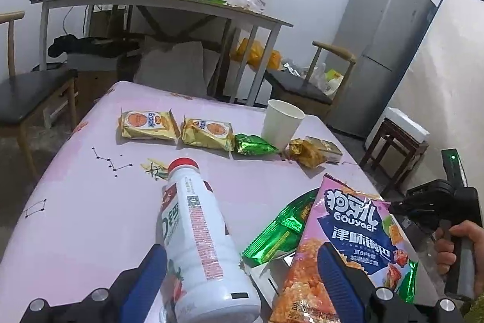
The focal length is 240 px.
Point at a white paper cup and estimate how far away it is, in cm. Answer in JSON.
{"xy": [284, 117], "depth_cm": 39.3}
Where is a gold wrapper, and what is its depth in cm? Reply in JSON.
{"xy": [197, 131], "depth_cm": 37.2}
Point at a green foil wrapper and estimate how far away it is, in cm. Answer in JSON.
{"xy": [247, 144], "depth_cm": 39.0}
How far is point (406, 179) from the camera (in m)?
1.498
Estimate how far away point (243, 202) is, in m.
0.315
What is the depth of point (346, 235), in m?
0.244
